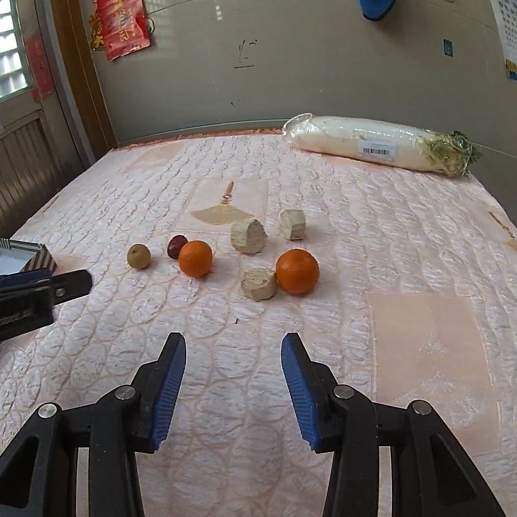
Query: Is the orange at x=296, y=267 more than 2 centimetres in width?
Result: Yes.
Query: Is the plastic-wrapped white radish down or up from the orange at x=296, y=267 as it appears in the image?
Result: up
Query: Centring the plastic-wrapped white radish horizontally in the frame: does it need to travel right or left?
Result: left
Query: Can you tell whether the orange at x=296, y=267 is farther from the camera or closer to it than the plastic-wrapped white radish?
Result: closer
